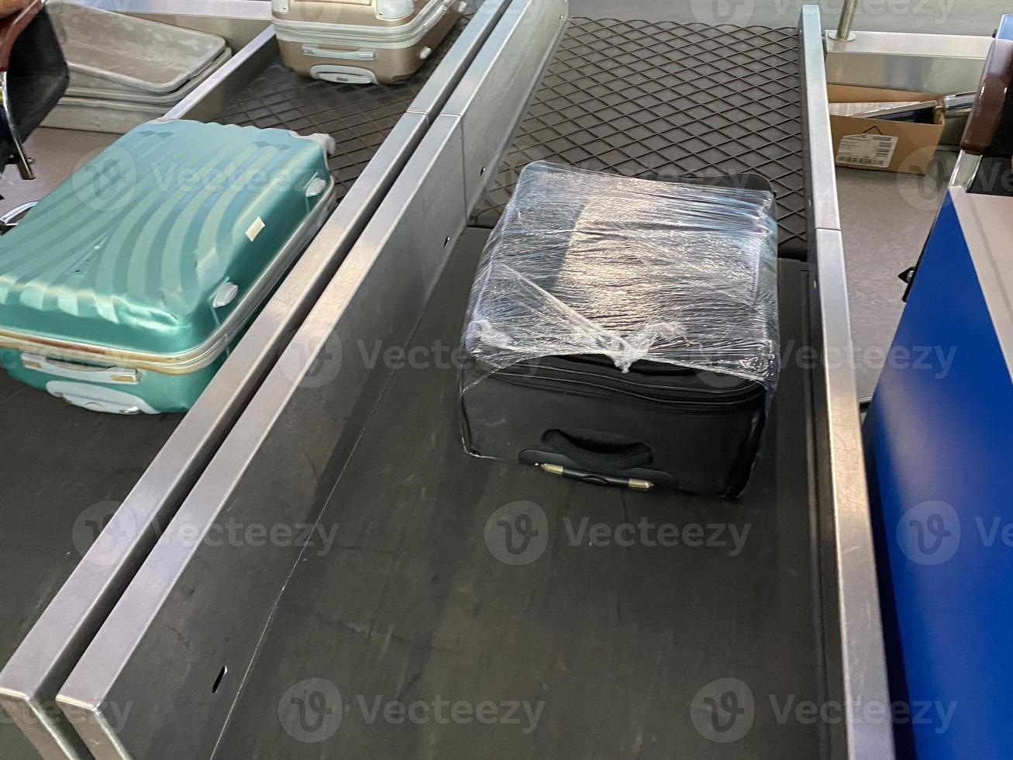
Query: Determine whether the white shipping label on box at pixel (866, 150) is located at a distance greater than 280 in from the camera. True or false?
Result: False.
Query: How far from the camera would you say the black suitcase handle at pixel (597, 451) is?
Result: Its depth is about 145.7 cm.
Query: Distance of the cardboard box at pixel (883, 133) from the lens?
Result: The cardboard box at pixel (883, 133) sits about 293.0 cm away.
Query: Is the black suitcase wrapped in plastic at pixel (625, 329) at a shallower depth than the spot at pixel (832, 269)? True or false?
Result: True.
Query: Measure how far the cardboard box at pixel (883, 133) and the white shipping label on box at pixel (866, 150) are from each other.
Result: Looks like 7.8 cm.
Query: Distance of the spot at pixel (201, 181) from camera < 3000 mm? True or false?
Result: True.
